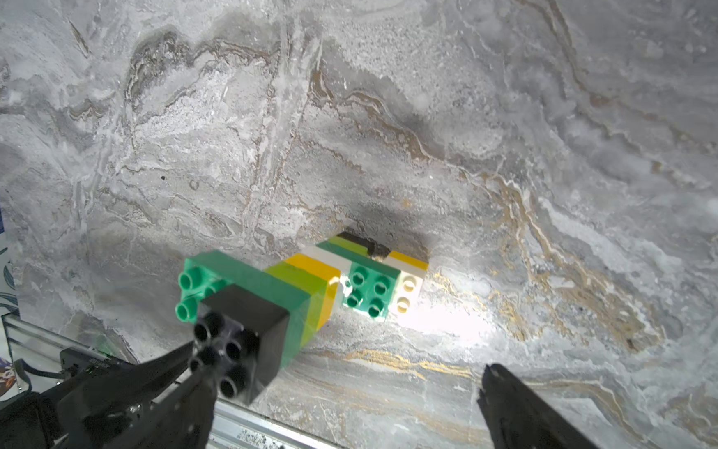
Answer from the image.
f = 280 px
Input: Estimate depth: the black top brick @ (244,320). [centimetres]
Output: 10.8 cm
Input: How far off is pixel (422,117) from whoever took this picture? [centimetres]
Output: 21.9 cm
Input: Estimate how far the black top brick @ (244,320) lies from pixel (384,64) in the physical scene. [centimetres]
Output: 20.5 cm
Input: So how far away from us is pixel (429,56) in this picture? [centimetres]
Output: 21.2 cm
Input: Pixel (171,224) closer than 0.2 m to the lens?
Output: no
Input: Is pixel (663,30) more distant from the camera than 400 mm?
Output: no
